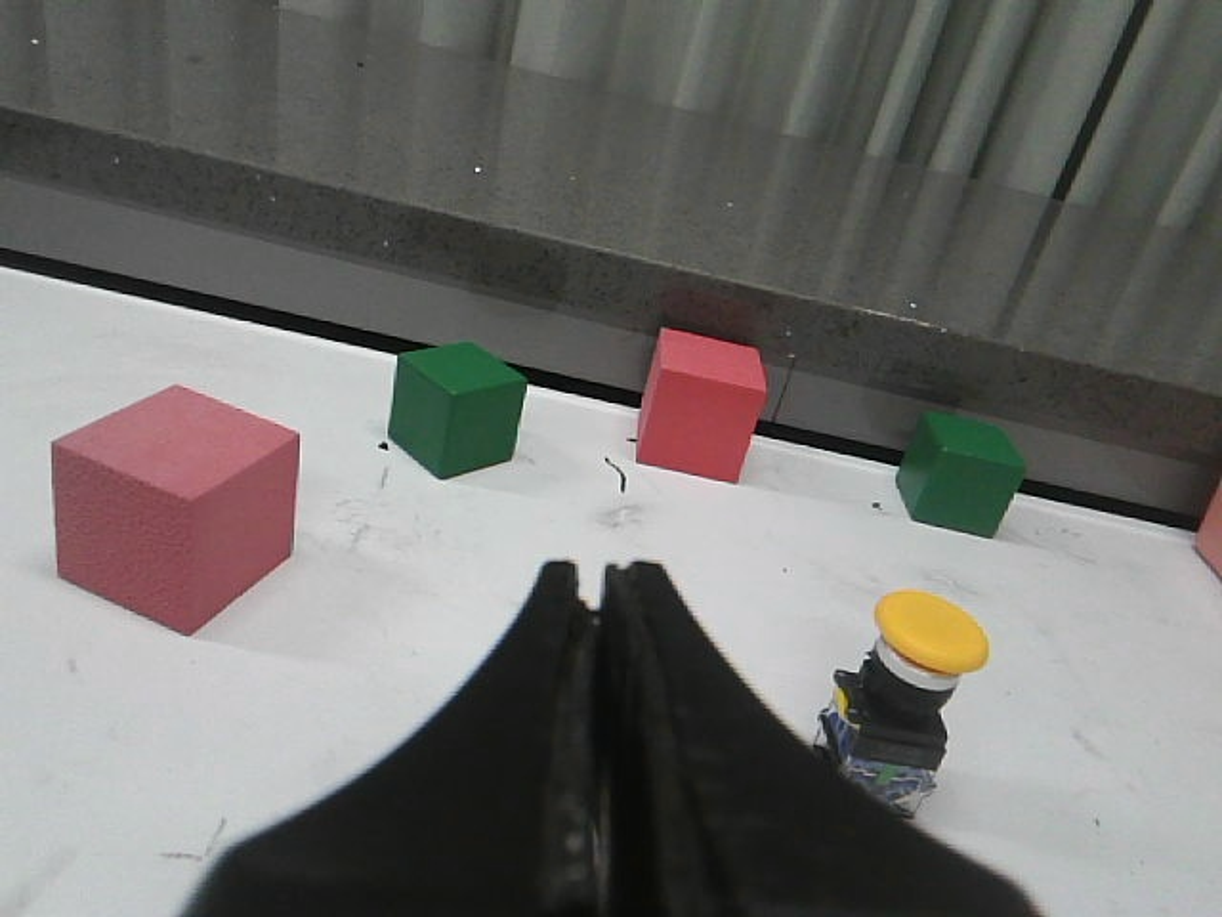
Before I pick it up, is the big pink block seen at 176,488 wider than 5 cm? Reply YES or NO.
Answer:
YES
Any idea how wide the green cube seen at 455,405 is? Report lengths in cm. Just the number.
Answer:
6.4
